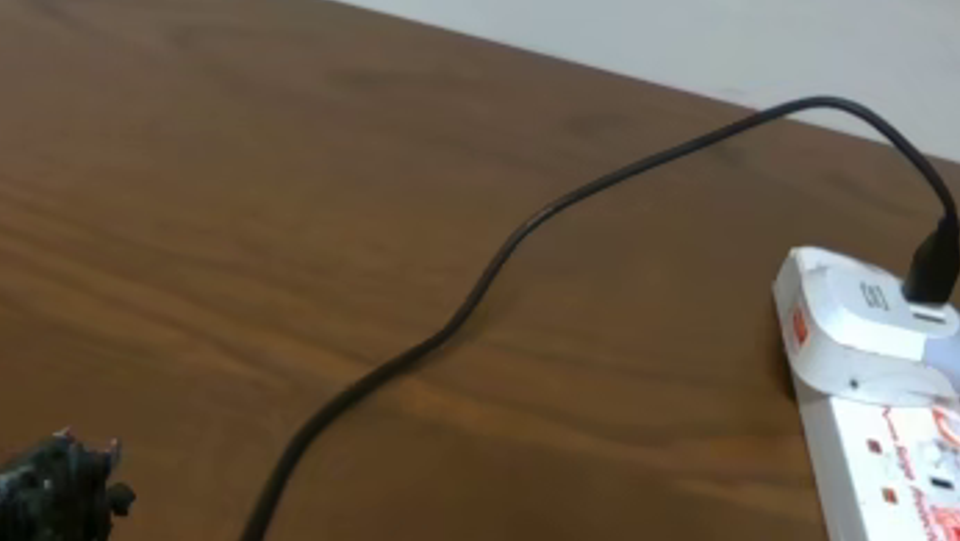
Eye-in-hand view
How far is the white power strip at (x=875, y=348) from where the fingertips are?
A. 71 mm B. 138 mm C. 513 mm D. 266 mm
D. 266 mm
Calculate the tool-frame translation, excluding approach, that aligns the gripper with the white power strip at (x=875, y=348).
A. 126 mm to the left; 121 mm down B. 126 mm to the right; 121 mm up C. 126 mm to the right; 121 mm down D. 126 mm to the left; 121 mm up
C. 126 mm to the right; 121 mm down
